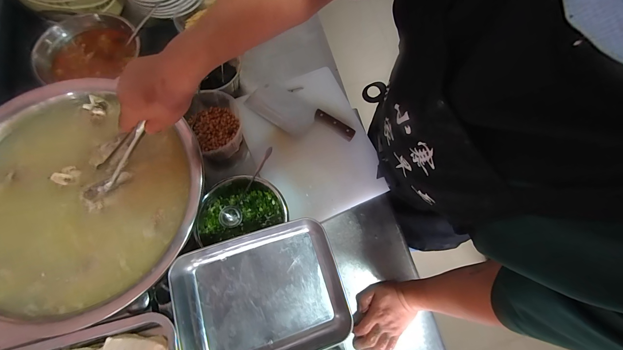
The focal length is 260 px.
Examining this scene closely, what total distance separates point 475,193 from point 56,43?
2.980 ft

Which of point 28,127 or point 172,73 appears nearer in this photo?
point 172,73

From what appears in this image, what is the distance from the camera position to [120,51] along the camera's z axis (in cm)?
64.4

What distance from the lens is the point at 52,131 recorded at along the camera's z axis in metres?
0.483

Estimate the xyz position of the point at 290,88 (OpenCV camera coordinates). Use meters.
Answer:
(-0.060, -0.244, 0.737)

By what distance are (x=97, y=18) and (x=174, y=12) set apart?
0.590 feet

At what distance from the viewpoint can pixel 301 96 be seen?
727 mm

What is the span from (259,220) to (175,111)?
0.292 m

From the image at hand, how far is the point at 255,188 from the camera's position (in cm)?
58.7

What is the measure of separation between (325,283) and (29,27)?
0.989m

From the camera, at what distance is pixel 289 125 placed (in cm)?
68.7

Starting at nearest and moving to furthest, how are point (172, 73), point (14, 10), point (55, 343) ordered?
point (172, 73) < point (55, 343) < point (14, 10)

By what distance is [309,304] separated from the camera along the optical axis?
0.441 meters

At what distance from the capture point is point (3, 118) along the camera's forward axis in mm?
470

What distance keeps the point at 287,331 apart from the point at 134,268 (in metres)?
0.263

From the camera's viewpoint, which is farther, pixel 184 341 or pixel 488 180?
pixel 184 341

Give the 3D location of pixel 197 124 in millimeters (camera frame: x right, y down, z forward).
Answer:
(-275, -121, 631)

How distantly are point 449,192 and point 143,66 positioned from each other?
1.361ft

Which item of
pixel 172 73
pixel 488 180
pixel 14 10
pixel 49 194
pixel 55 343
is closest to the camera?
pixel 488 180

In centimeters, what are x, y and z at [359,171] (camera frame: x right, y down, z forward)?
(11.9, -0.8, 65.7)

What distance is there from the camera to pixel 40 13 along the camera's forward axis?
0.668 metres

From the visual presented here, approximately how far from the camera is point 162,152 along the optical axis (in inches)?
18.99

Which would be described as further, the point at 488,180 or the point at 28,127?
the point at 28,127
